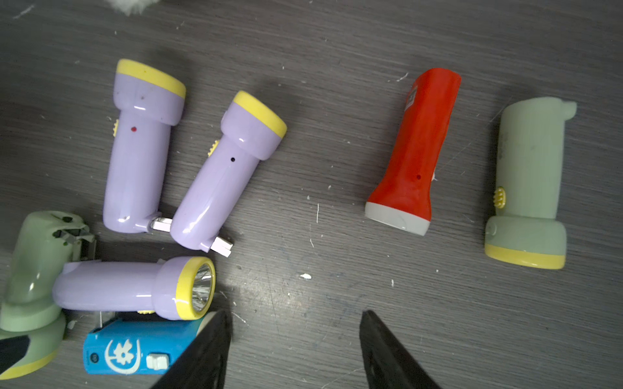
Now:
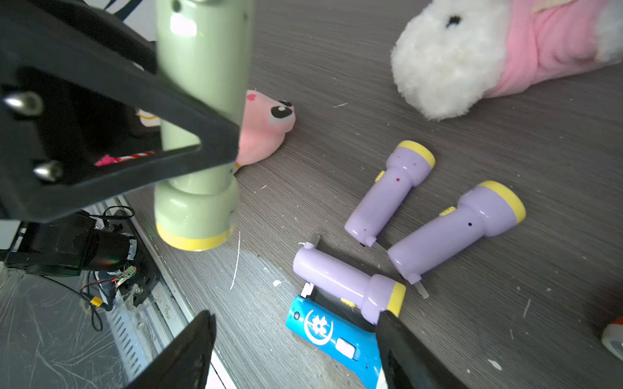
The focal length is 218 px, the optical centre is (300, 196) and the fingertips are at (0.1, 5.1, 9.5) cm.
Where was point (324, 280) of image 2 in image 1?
[107, 302]
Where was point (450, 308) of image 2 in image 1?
[260, 247]
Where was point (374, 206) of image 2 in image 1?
[123, 179]
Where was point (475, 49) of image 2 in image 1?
out of view
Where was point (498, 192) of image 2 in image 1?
[248, 106]
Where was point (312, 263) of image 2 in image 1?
[83, 289]
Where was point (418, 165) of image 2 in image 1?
[150, 96]
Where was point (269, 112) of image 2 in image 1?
out of view
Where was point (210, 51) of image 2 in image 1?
out of view
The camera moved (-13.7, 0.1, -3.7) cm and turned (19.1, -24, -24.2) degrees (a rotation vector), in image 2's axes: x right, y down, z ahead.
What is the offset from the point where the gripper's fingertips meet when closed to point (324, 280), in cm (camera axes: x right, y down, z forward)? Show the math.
Match in image 1: (107, 302)
Lens distortion: small
Without the rotation = (107, 302) rotated by (-19.1, 24, 24.2) degrees = (180, 295)
Shift in x = 180 - 324 = -144 px
Pixels from centre = 180 - 300 = -120 px
Depth = (focal length * move right - pixels from centre * move ahead) / shift = (218 * (-13.7) - (-120) * (-3.7)) / (-144) = (-2986.6 - 444) / (-144) = -3430.6 / (-144) = 23.8 cm
Right of the camera ≈ 2.7 cm
Down from the camera ≈ 8.6 cm
Offset = (right, down, depth) - fingertips = (2.7, 8.6, 23.8) - (0.1, 5.1, 9.5) = (2.6, 3.5, 14.3) cm
Would the fingertips close on that exact spot? no
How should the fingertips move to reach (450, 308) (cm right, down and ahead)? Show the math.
Match in image 1: (260, 247)
Lens distortion: small
Without the rotation = (260, 247) rotated by (-19.1, 24, 24.2) degrees = (315, 327)
Shift in x = 315 - 450 = -135 px
Pixels from centre = 315 - 300 = 15 px
Depth = (focal length * move right - pixels from centre * move ahead) / shift = (218 * (-13.7) - 15 * (-3.7)) / (-135) = (-2986.6 - (-55.5)) / (-135) = -2931.1 / (-135) = 21.7 cm
Right of the camera ≈ 15.1 cm
Down from the camera ≈ 10.4 cm
Offset = (right, down, depth) - fingertips = (15.1, 10.4, 21.7) - (0.1, 5.1, 9.5) = (15.0, 5.3, 12.2) cm
Would the fingertips close on that exact spot? no
